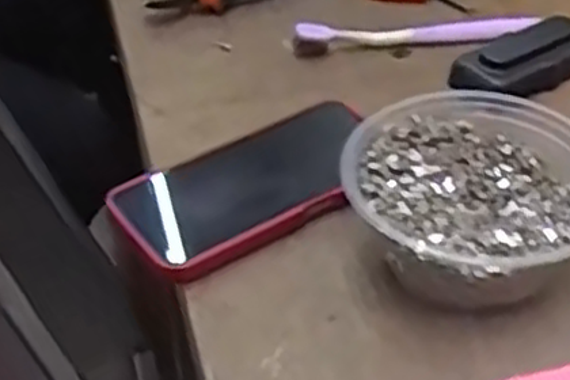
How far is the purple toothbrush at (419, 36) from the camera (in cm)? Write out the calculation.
Edge pixels: (293, 31), (535, 23)
Physical size across the view ≈ 17.6 cm
Size in pixels = √((535 - 293)² + (31 - 23)²) = 242 px
Focal length ≈ 900 px
Distance from the camera = focal length · physical size / size in pixels = 900 · 17.6 / 242 = 65.5 cm
